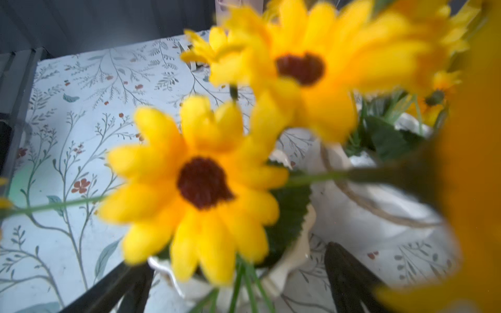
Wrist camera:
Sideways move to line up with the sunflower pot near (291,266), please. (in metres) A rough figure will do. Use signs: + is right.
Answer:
0.02
